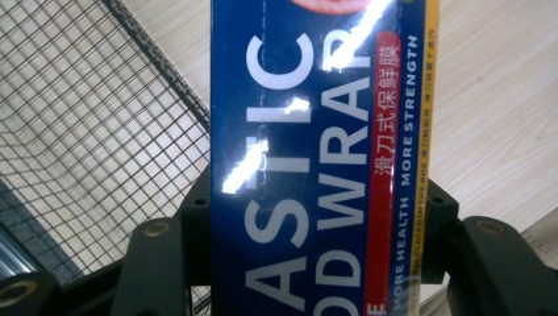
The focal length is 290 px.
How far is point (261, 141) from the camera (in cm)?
6.6
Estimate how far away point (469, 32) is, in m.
0.26
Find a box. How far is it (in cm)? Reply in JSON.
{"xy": [323, 62], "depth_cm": 6.3}
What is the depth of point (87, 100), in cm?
24.8
